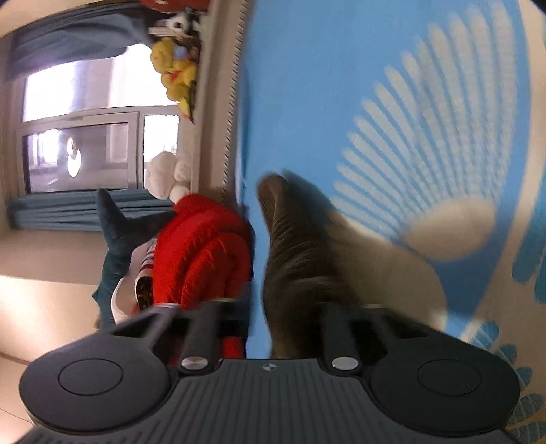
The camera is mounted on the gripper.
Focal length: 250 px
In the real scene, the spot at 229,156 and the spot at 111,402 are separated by 0.956 meters, point to point.
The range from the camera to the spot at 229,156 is 0.933 meters.
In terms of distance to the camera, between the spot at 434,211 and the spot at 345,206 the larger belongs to the spot at 345,206.
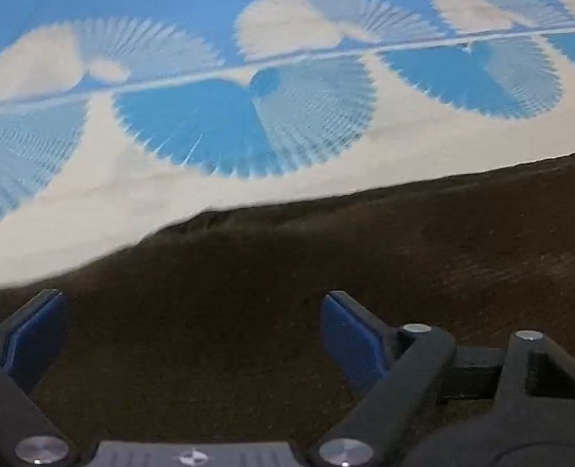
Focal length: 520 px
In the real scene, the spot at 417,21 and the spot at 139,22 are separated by 0.363 meters, point to point.
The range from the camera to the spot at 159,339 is 0.308 meters.
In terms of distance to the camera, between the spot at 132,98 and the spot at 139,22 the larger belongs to the spot at 139,22.
